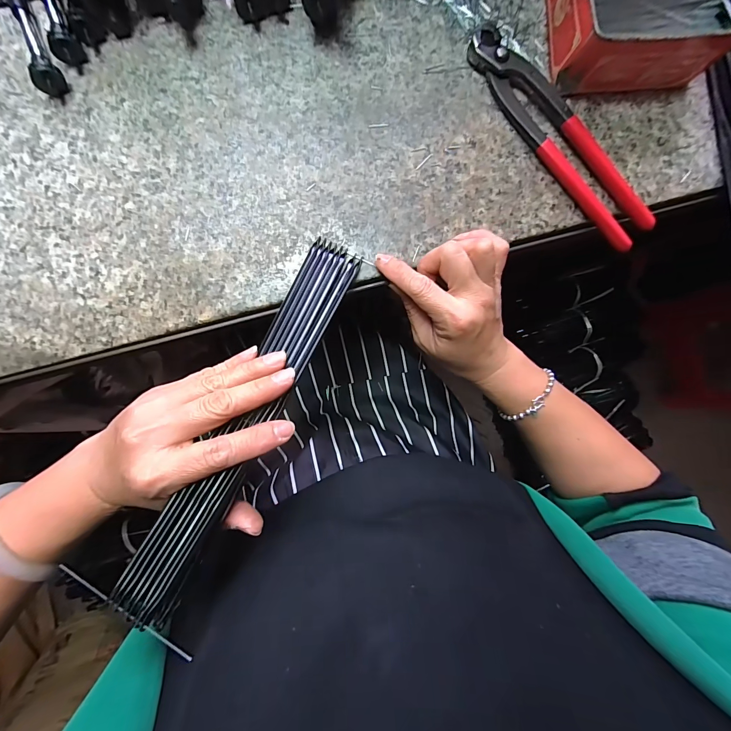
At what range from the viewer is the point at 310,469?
0.332 metres

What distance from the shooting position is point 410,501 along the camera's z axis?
267mm

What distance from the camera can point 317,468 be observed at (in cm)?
33.1

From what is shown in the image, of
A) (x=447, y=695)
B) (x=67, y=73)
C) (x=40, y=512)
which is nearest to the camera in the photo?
(x=447, y=695)

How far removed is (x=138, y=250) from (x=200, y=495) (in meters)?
0.191

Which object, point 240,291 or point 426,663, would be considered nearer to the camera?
point 426,663

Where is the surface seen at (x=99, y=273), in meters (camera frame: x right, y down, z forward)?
(-0.202, -0.070, 0.257)

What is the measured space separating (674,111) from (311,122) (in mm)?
290

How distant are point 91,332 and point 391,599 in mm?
283

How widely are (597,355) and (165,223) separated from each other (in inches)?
36.70

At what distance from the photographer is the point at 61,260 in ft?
0.837

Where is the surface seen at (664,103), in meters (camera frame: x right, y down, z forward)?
(0.239, -0.209, 0.271)

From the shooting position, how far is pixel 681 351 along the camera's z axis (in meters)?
1.007

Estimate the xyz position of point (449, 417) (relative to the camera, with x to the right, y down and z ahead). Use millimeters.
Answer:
(107, 66, 429)

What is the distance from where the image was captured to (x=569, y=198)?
0.269 metres

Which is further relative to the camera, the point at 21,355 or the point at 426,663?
the point at 21,355

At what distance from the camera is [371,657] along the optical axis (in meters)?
0.174

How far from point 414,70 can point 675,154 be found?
220mm

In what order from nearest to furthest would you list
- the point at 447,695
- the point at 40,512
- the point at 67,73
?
the point at 447,695 → the point at 40,512 → the point at 67,73

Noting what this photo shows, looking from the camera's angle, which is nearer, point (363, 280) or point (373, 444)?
point (363, 280)

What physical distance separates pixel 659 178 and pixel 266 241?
0.319 metres

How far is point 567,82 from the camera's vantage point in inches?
10.08

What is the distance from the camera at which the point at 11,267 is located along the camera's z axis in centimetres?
25.4
